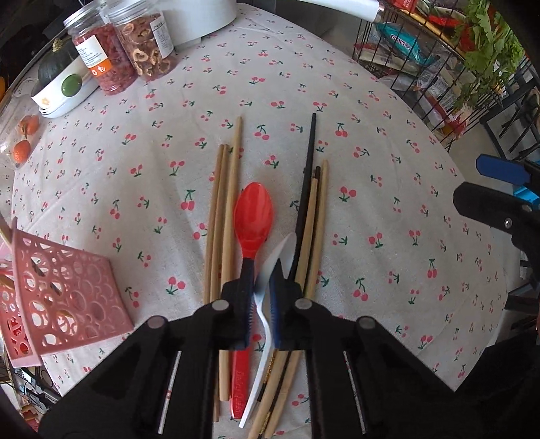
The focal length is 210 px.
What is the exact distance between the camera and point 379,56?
275 mm

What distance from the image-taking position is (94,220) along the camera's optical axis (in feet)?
0.491

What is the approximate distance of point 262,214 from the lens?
0.475 ft

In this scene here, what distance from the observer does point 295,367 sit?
0.374ft

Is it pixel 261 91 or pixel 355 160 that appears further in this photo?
pixel 261 91

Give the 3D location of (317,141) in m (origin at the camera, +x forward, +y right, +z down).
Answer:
(0.172, 0.050, -0.063)

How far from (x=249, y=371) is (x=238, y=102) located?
23.5 centimetres

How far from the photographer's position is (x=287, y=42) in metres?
0.224

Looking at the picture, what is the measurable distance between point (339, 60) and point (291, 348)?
0.313 meters

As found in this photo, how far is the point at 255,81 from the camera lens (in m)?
0.195

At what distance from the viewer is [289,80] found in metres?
0.196

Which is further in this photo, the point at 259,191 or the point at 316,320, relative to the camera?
the point at 259,191

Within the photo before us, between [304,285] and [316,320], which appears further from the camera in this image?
[304,285]

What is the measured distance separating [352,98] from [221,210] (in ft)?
0.606

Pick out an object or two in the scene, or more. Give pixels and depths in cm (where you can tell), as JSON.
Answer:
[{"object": "white spoon", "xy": [270, 270]}, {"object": "pink basket", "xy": [64, 297]}, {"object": "red spoon", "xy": [253, 216], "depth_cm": 14.5}, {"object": "cherry-print tablecloth", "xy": [388, 209], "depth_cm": 15.2}, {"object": "black chopstick", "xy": [305, 194], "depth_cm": 15.4}]

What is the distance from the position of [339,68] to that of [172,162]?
23.1 cm

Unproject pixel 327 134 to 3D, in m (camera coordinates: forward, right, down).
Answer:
(0.174, 0.061, -0.072)

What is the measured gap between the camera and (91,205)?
0.504ft
